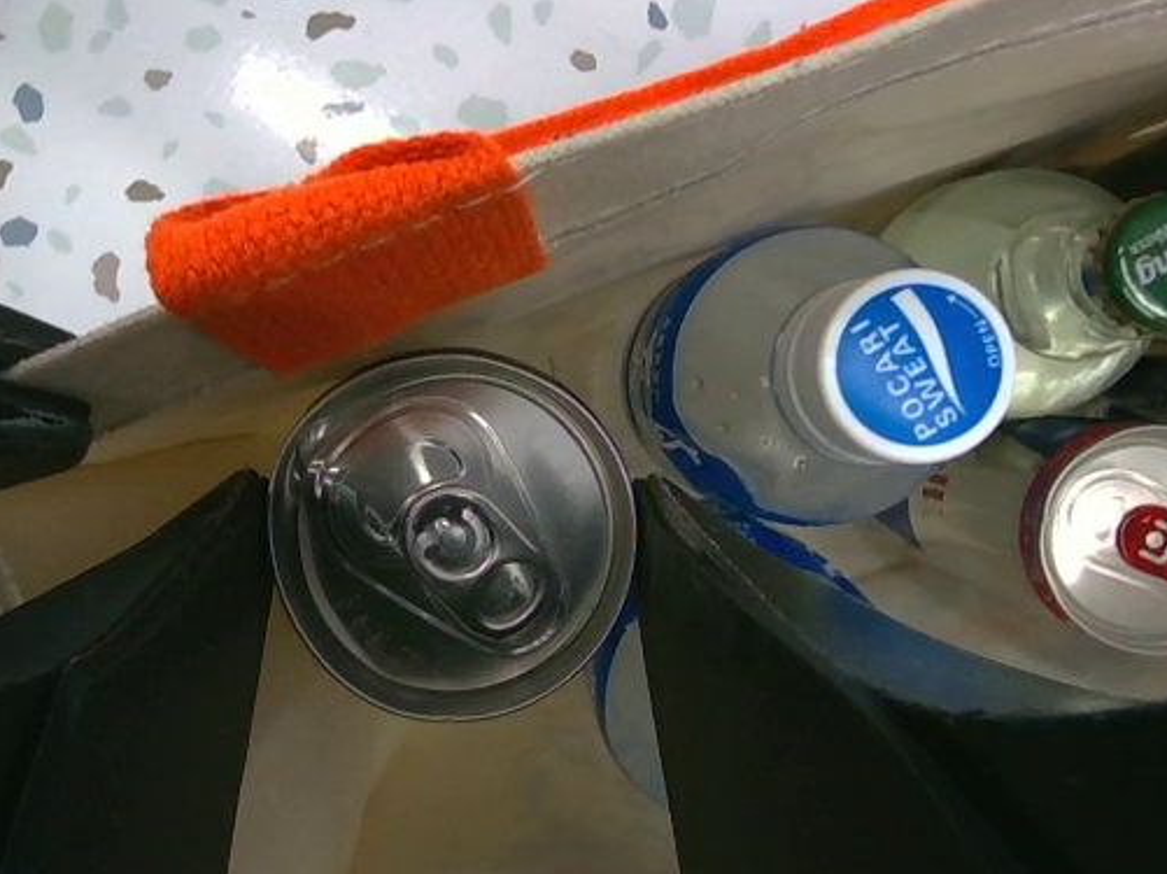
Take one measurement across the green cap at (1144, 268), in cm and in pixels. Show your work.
Actual size ≈ 2.6 cm
Edges: (1144, 199), (1144, 332)
Size in the image = 332 - 199 = 133 px
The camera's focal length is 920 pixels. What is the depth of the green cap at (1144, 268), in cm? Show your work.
Distance from the camera = focal length · actual size / size in the image = 920 · 2.6 / 133 = 18.0 cm
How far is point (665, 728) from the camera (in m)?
0.129
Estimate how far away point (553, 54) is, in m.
0.347
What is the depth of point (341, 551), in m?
0.136
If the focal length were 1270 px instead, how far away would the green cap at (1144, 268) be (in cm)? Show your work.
Distance from the camera = focal length · actual size / size in the image = 1270 · 2.6 / 133 = 24.8 cm
